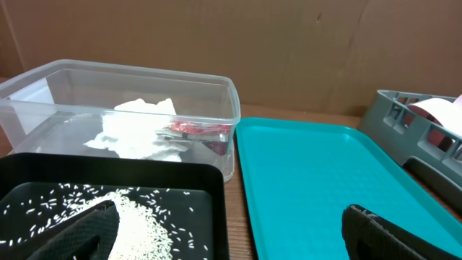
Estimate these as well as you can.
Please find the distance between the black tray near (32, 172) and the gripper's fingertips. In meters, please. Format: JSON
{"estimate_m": 0.321}
